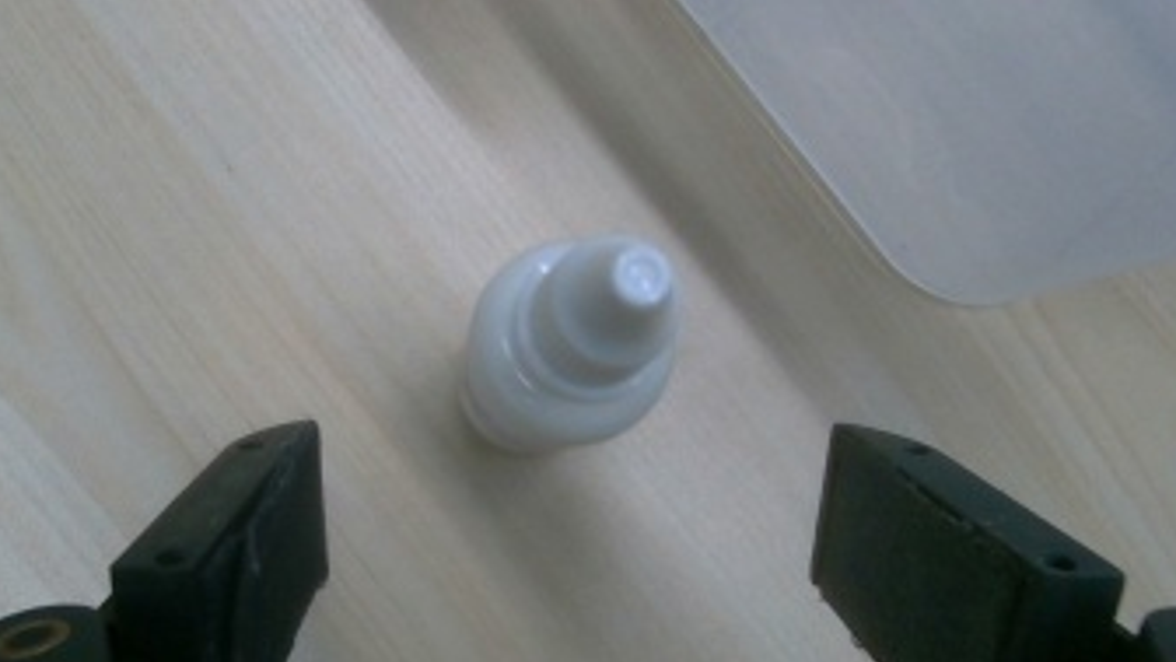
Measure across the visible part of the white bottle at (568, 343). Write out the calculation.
Physical size ≈ 3.1 cm
Edge pixels: (470, 343), (673, 343)
Apparent size = 673 − 470 = 203 px
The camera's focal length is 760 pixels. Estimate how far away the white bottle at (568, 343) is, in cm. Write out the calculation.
Distance from the camera = focal length × physical size / apparent size = 760 × 3.1 / 203 = 11.6 cm
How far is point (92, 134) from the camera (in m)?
0.157
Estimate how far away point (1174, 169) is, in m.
0.183
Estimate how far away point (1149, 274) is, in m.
0.180
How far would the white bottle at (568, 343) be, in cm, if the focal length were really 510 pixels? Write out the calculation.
Distance from the camera = focal length × physical size / apparent size = 510 × 3.1 / 203 = 7.8 cm
